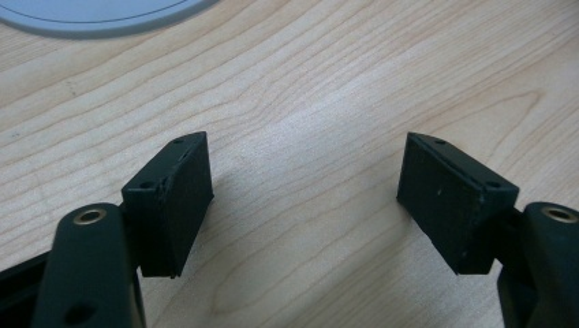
<question>Of the two, point (299, 131) and point (191, 29), which one is farther back? Return JSON.</question>
<answer>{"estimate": "point (191, 29)"}</answer>
<question>Roughly how far is point (234, 189) from point (299, 131) in the actual scene, in cm? Return JSON.</question>
<answer>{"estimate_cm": 3.5}</answer>
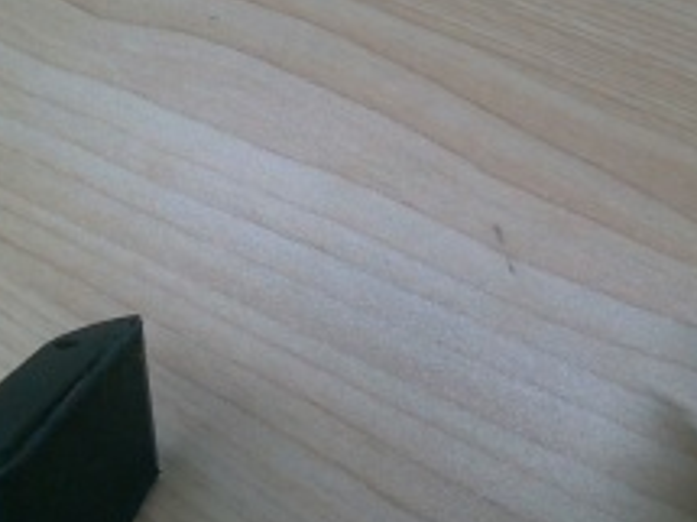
<question>Of the two, point (624, 452) and point (555, 47), which one is farther back? Return JSON.</question>
<answer>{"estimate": "point (555, 47)"}</answer>
<question>Roughly how far is point (624, 452) from point (445, 520) in the actual scene, in cm? Return JSON.</question>
<answer>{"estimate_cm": 3.0}</answer>
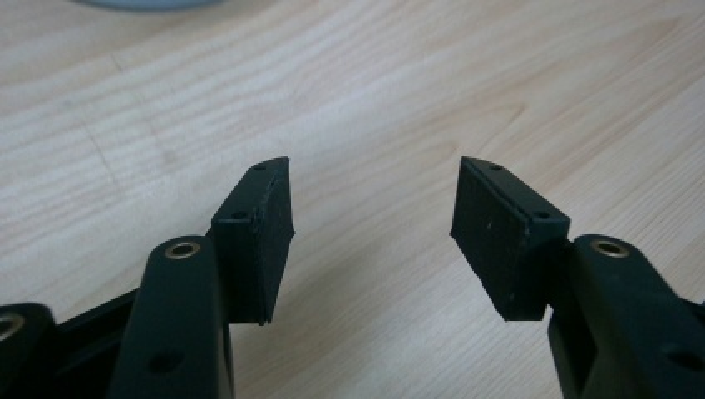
<question>Of the two, point (517, 29) and point (183, 19), which one is farther back? Return JSON.</question>
<answer>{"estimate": "point (517, 29)"}</answer>
<question>Roughly how far is point (589, 163) from point (373, 378) in the actual scene, in cm? Return JSON.</question>
<answer>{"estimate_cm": 15.6}</answer>
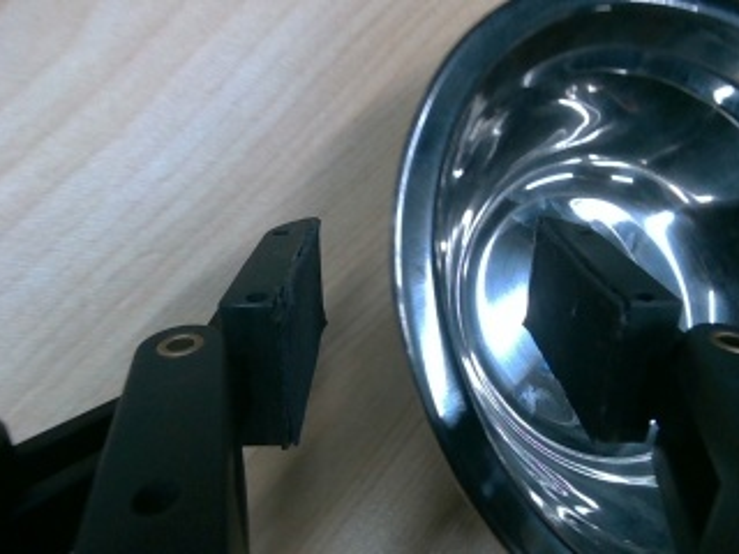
<question>Roughly how far is point (77, 63) from point (142, 271) in the actual scene, in cm? Return JSON.</question>
<answer>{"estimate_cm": 5.6}</answer>
